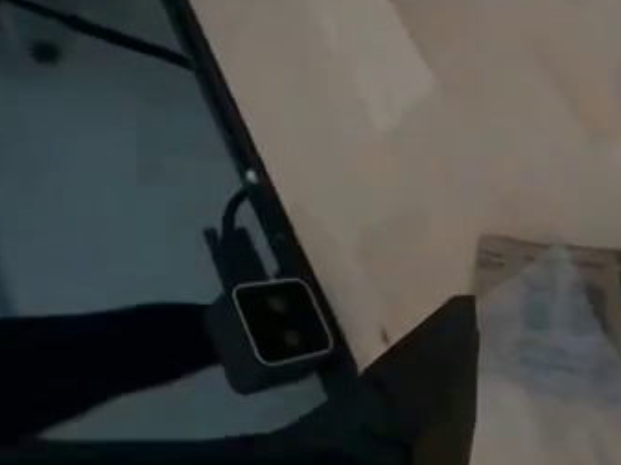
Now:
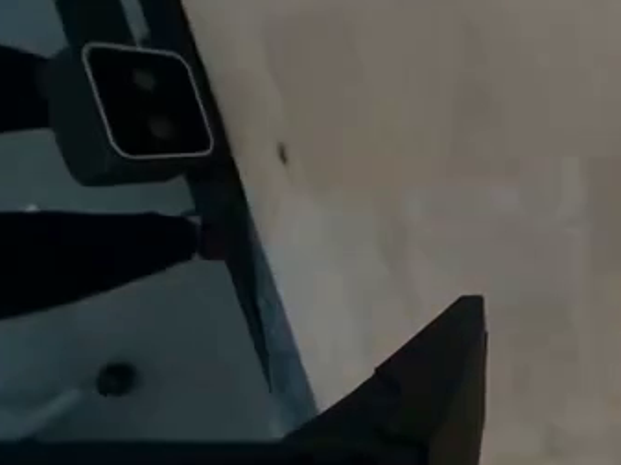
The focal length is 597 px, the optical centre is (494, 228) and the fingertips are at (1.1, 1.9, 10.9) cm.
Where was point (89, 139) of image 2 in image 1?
[242, 357]
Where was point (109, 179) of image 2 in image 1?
[260, 386]
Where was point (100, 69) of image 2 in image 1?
[245, 302]
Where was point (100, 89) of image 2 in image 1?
[246, 317]
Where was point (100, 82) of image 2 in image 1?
[245, 311]
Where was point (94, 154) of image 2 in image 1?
[247, 369]
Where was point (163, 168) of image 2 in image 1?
[298, 368]
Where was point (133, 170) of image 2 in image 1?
[276, 375]
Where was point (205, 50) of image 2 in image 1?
[318, 270]
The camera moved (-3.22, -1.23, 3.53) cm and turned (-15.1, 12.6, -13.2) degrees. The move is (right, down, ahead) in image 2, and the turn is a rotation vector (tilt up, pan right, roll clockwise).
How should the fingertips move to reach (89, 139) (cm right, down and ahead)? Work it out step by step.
Match in image 1: (242, 357)
Lens distortion: small, but the point shifts too little to triangulate reliably
Depth ≈ 19.7 cm
Right of the camera = (x - centre x) · depth / focal length = (89 - 494) · 19.7 / 597 = -13.4 cm
Down from the camera = (y - centre y) · depth / focal length = (139 - 228) · 19.7 / 597 = -2.9 cm
From the fingertips = (right, down, depth) - fingertips = (-13.4, -2.9, 19.7) - (1.1, 1.9, 10.9) = (-14.5, -4.8, 8.8) cm
Between the fingers? no
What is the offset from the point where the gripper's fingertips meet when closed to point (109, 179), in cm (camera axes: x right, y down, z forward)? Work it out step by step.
Match in image 1: (260, 386)
Lens distortion: small, but the point shifts too little to triangulate reliably
Depth ≈ 20.6 cm
Right of the camera = (x - centre x) · depth / focal length = (109 - 494) · 20.6 / 597 = -13.3 cm
Down from the camera = (y - centre y) · depth / focal length = (179 - 228) · 20.6 / 597 = -1.7 cm
From the fingertips = (right, down, depth) - fingertips = (-13.3, -1.7, 20.6) - (1.1, 1.9, 10.9) = (-14.4, -3.6, 9.7) cm
Between the fingers? no
